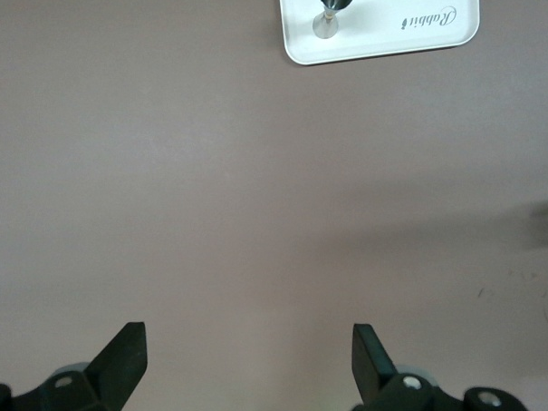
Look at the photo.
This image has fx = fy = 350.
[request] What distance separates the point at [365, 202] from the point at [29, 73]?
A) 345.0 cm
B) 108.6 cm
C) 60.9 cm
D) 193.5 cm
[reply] C
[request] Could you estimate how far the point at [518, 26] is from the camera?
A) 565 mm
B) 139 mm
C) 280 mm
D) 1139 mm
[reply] A
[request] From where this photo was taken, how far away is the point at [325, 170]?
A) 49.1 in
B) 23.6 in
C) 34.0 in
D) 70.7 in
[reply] B
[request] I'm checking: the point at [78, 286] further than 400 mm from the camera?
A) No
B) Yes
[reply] B
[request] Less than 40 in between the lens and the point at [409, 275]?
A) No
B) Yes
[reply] B
